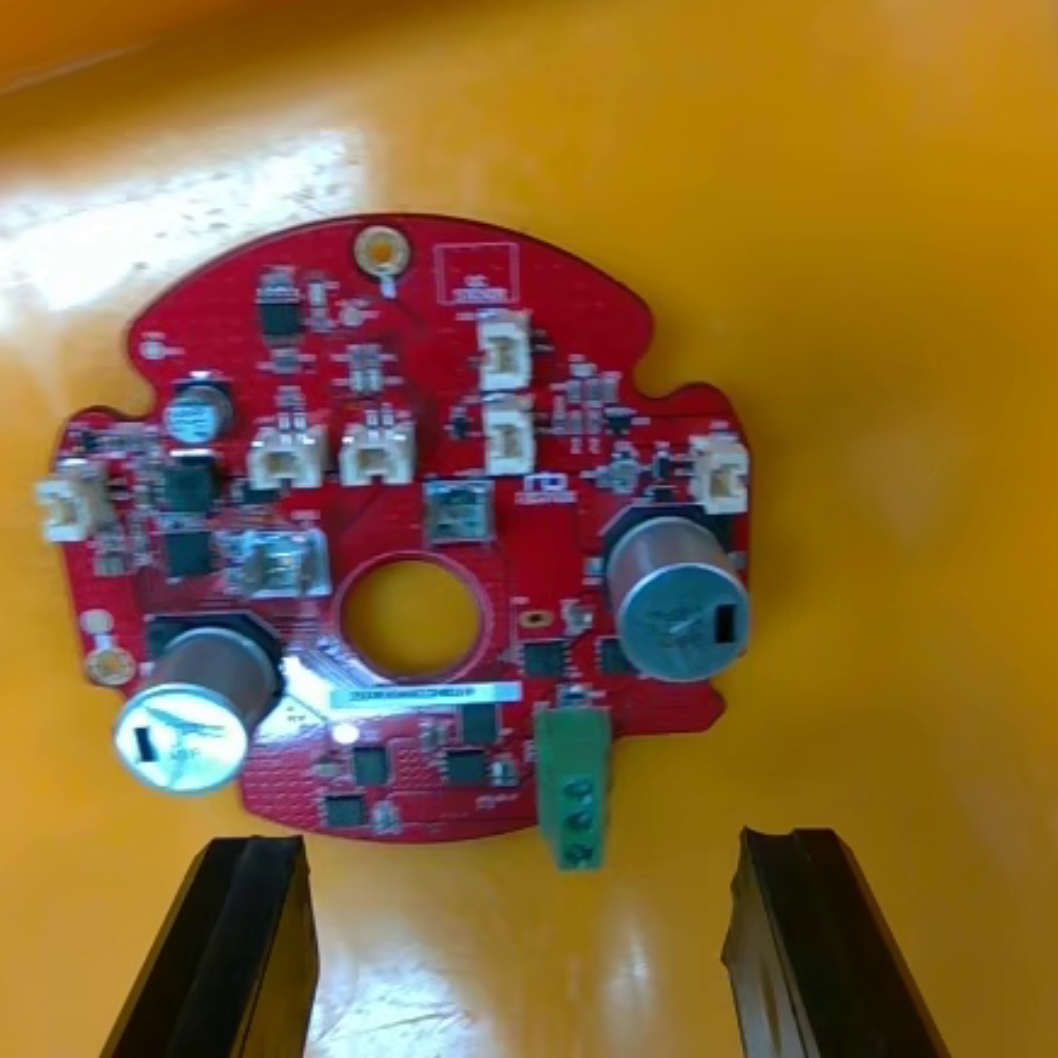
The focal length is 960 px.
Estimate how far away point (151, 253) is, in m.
0.13
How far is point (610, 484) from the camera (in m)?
0.12
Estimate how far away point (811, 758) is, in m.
0.14
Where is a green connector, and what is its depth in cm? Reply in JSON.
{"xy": [571, 753], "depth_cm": 12.6}
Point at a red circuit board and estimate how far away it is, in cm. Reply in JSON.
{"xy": [418, 348], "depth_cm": 11.7}
